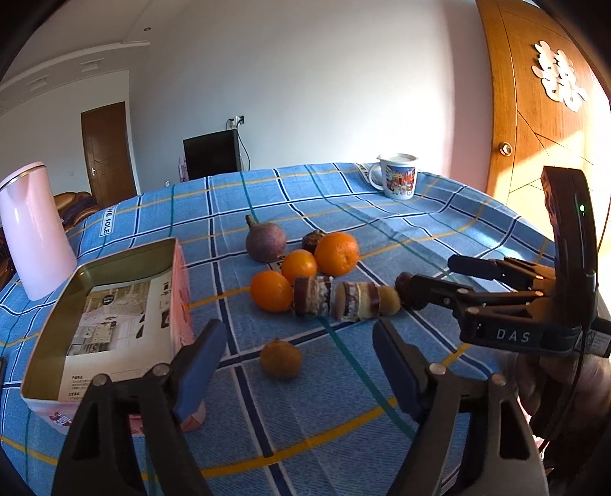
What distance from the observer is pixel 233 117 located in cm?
157.4

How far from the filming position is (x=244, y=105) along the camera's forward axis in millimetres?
1464

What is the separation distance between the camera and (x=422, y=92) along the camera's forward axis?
814 mm

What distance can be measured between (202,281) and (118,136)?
4.546 m

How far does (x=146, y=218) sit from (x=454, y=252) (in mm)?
538

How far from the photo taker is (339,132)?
3.922 feet

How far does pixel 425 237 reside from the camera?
31.7cm

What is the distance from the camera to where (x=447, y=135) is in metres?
0.858

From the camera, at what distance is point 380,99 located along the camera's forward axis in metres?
0.961

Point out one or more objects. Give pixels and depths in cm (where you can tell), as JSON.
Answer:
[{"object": "wooden door", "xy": [535, 115]}, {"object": "pink kettle", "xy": [33, 233]}, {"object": "stem", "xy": [250, 221], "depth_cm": 25.8}, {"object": "small brownish fruit", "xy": [281, 359], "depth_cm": 13.9}, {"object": "printed mug", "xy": [397, 176], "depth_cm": 45.9}, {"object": "open pink tin", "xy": [115, 317], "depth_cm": 18.7}]

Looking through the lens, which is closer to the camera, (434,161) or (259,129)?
(434,161)

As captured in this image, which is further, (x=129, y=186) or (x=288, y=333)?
(x=129, y=186)

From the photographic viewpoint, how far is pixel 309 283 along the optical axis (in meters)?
0.185

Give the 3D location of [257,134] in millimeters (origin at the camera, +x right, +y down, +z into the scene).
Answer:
(-309, -937, 1533)

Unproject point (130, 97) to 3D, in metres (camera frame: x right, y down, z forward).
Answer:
(-2.935, -2.862, 2.493)

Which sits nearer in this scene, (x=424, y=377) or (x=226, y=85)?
(x=424, y=377)

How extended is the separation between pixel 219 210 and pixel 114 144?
14.160 ft

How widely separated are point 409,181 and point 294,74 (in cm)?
124.9
